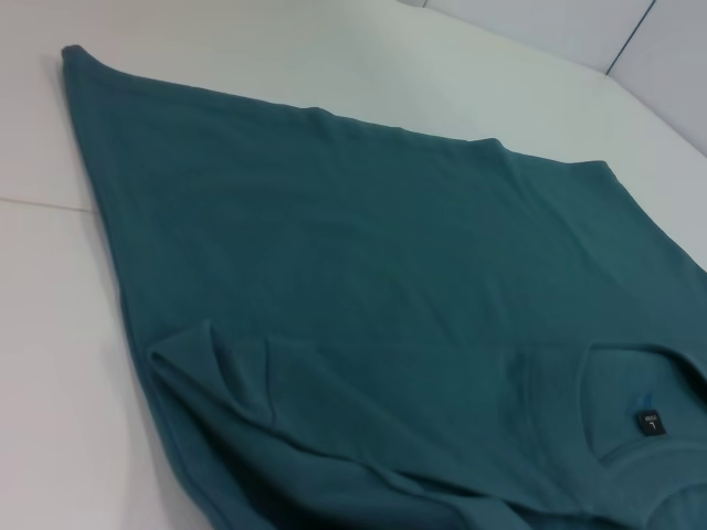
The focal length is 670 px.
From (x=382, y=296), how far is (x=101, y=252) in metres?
0.148

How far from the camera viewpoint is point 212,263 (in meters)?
0.330

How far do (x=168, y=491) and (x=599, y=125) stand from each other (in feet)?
2.584

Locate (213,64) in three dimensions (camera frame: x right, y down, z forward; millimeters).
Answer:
(-101, -156, 515)

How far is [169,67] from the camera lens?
478 millimetres

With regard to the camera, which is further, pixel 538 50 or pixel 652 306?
pixel 538 50

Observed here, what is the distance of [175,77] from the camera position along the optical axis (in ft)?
1.540

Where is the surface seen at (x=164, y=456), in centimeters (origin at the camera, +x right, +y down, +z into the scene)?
(-6.5, 6.7, 24.0)

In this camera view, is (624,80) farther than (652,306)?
Yes

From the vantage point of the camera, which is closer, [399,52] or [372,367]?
[372,367]

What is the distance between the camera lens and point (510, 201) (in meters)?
0.553

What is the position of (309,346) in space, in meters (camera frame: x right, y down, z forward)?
(-0.017, 0.036, 0.314)

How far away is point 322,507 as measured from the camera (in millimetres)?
248

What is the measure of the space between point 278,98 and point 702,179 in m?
0.629

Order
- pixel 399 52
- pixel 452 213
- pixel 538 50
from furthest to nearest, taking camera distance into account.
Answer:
pixel 538 50 > pixel 399 52 > pixel 452 213

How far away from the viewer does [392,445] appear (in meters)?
0.287

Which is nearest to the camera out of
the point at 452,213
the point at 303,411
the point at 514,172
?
the point at 303,411

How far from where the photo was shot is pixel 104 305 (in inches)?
11.13

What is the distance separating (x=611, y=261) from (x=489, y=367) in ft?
0.761

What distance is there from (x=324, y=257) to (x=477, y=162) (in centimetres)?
26.0

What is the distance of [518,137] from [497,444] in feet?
1.464

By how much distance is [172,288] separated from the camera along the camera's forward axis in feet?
1.005

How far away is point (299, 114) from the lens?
1.661ft
